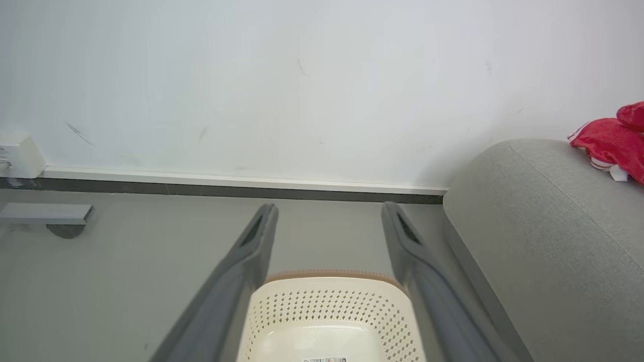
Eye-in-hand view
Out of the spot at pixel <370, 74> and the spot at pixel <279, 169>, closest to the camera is the spot at pixel <370, 74>.
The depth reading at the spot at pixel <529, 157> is 50.6 cm.
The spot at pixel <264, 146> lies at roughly 64.1 cm from the camera.
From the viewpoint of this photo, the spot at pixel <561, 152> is 50.0 cm away.
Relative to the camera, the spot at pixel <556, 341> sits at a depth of 38.1 cm.
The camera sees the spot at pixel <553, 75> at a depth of 61.2 cm.
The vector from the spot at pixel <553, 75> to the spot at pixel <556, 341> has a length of 60.2 cm.
